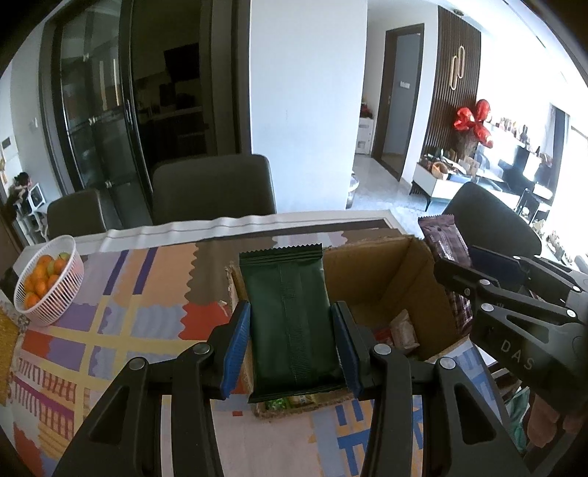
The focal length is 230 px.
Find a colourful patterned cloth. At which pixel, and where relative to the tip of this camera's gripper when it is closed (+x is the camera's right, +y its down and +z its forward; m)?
[110, 330], offset (-0.326, 0.112, 0.161)

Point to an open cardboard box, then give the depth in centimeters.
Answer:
(371, 272), 28.7 centimeters

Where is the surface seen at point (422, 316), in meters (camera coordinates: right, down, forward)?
(0.179, 0.091, 0.262)

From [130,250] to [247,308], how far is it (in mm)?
498

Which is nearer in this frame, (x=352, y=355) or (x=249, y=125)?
(x=352, y=355)

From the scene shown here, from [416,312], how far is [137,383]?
32.1 centimetres

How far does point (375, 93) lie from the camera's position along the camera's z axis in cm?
262.1

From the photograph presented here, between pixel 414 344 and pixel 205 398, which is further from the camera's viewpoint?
pixel 414 344

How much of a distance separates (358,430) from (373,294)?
0.210 meters

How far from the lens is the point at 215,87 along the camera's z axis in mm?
1027

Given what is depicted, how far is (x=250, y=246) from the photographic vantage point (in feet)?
1.537

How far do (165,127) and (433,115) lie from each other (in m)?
3.299

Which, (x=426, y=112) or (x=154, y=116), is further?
(x=154, y=116)

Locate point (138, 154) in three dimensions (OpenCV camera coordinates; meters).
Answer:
(-0.986, -0.613, 1.118)

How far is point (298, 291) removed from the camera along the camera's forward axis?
0.406ft

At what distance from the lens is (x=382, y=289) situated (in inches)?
13.08

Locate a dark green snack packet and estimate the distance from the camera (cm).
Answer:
(289, 319), 11.5 cm

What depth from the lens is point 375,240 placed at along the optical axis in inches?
9.89

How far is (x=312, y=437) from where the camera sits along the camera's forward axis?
20.8cm

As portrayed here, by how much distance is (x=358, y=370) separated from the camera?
2.79 inches
